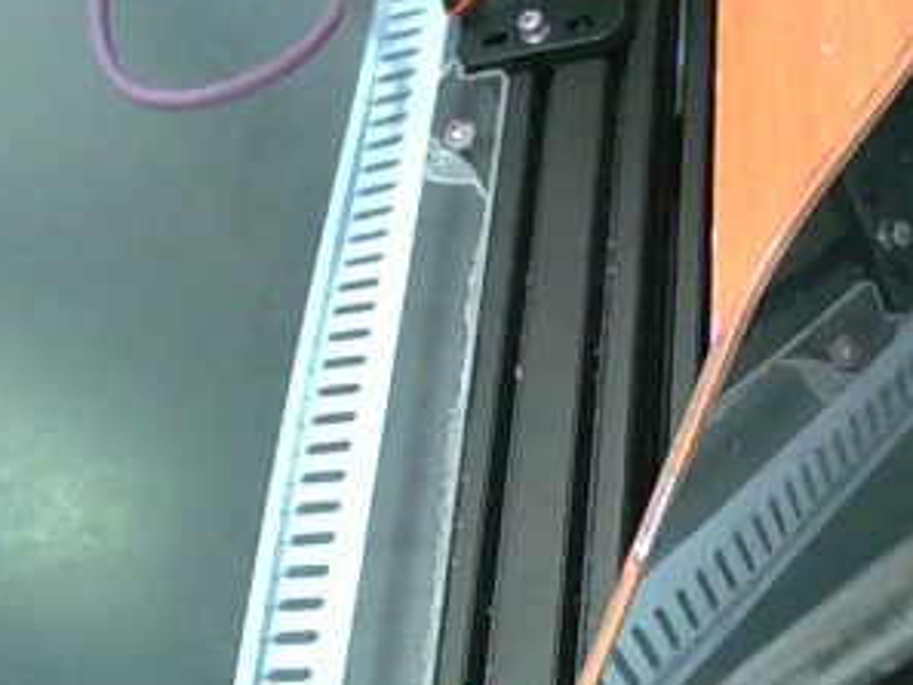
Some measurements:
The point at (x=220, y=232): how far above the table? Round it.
0 cm
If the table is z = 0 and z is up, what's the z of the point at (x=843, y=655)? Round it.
27 cm
